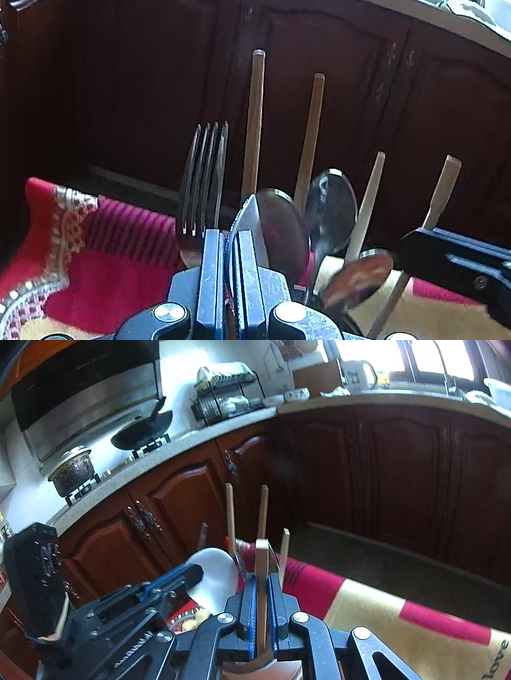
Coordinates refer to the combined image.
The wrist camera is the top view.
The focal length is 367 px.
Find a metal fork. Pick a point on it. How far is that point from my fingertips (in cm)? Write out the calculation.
Where the fingertips would meet: at (223, 251), depth ≈ 13.1 cm
Metal fork: at (203, 183), depth ≈ 15.0 cm
Forward = object depth - fingertip depth = 15.0 - 13.1 = 1.9 cm
Right of the fingertips ≈ -0.8 cm
Down from the fingertips ≈ -2.4 cm
Total distance = √(forward² + right² + down²) = √(1.9² + (-0.8)² + (-2.4)²) = 3.2 cm
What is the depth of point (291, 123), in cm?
95.1
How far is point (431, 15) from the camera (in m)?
0.713
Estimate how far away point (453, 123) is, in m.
0.827
